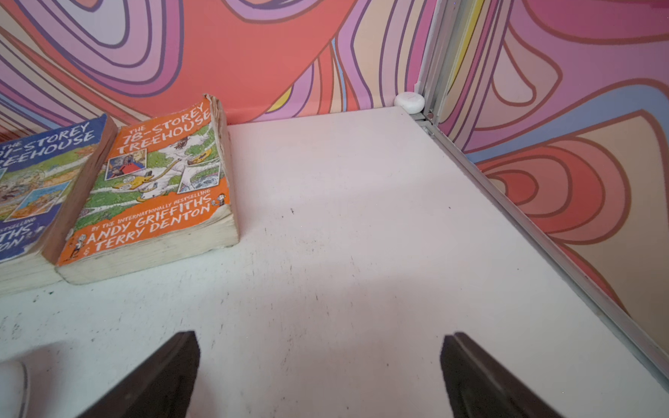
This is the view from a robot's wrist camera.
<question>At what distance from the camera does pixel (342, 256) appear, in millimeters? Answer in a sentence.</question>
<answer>From the viewpoint of this photo, pixel (342, 256) is 219 mm away.</answer>
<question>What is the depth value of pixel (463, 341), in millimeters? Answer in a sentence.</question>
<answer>In this image, the depth of pixel (463, 341) is roughly 92 mm.</answer>
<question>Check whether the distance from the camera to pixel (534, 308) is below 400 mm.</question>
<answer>Yes</answer>
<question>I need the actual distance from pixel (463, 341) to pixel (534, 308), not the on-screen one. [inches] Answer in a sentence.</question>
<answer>A string stretched from pixel (463, 341) to pixel (534, 308) would measure 5.9 in.</answer>
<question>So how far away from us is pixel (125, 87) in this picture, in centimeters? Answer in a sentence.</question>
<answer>In this image, the depth of pixel (125, 87) is roughly 33.7 cm.</answer>
